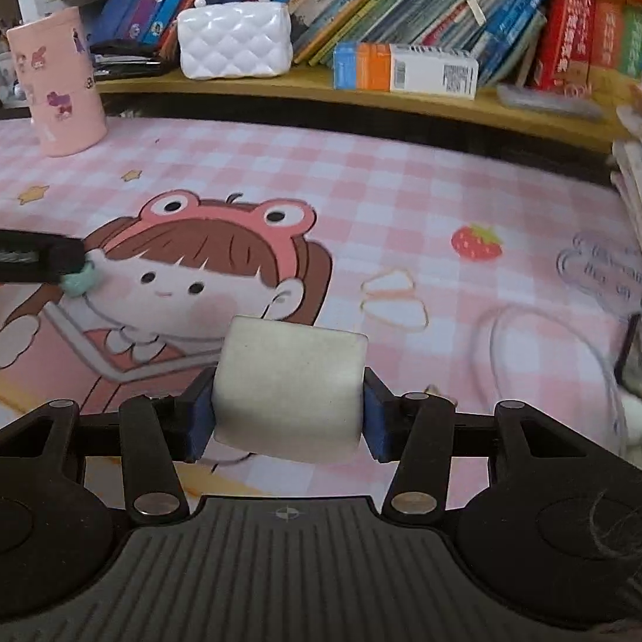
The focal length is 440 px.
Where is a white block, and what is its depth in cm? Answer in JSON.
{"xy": [288, 383], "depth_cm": 12.3}
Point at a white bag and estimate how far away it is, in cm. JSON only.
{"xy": [236, 40], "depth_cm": 42.2}
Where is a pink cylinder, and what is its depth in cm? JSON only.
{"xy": [51, 55], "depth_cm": 36.8}
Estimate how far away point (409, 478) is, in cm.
6.3
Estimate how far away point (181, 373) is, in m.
0.224
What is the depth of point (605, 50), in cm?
35.7
